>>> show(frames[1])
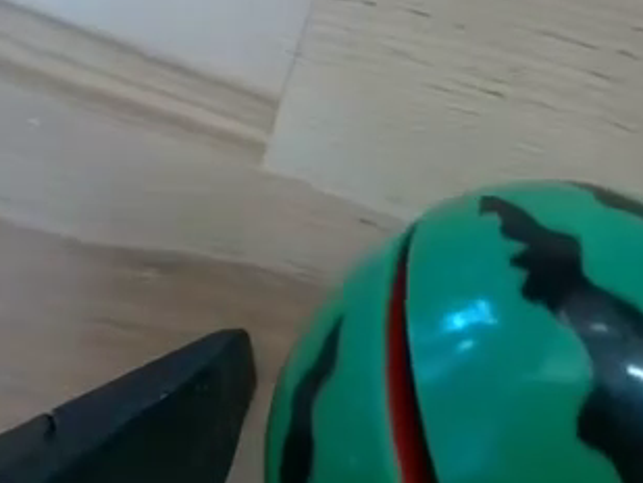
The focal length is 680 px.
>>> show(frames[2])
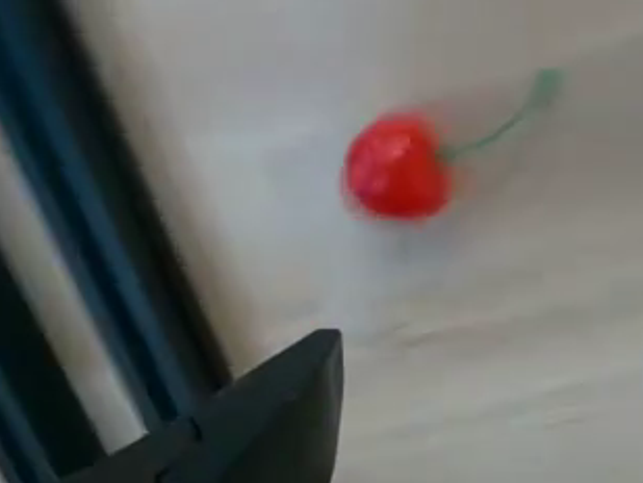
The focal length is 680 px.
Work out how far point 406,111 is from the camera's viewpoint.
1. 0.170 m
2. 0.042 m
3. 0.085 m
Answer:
1. 0.170 m
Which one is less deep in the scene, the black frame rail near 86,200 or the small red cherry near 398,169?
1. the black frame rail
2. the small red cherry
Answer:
2. the small red cherry
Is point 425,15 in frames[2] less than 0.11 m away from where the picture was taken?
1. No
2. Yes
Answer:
1. No
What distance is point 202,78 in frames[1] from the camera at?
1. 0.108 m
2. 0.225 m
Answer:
1. 0.108 m
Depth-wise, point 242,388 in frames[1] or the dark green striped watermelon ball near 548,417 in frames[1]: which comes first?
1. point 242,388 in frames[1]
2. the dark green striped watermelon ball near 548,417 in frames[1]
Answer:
2. the dark green striped watermelon ball near 548,417 in frames[1]
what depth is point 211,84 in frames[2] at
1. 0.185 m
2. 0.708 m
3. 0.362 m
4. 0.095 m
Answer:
1. 0.185 m
